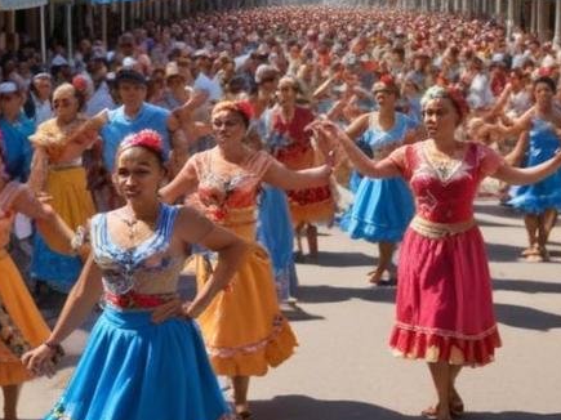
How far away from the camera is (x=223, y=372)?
6709 mm

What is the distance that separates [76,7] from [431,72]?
18325 mm

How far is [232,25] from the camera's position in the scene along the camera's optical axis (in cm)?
4322

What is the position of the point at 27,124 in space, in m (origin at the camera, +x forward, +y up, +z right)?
(11.64, 0.82, -2.41)

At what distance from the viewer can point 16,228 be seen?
1027 cm

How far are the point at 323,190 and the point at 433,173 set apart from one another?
4.24m

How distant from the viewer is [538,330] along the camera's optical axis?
9.21 metres

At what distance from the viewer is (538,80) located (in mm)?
10613

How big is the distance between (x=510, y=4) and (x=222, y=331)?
42296 mm

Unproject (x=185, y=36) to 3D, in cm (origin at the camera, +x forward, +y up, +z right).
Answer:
(3617, 511, -281)

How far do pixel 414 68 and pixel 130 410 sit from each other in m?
15.3

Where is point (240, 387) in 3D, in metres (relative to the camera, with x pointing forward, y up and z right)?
(6.92, -0.99, -0.23)

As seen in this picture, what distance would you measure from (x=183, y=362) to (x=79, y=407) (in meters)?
0.46

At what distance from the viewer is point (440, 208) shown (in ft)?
22.2

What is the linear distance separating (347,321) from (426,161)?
2.77 metres

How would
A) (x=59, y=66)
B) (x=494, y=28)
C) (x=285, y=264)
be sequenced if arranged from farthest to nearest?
(x=494, y=28)
(x=59, y=66)
(x=285, y=264)

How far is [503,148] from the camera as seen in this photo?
1681 cm

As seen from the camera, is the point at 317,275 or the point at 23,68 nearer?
the point at 317,275

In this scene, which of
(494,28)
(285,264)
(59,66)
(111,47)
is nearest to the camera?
(285,264)

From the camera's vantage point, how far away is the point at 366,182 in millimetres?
10779

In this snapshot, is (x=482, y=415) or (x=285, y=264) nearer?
(x=482, y=415)

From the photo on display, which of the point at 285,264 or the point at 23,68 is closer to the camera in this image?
the point at 285,264

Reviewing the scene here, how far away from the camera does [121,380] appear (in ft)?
16.0
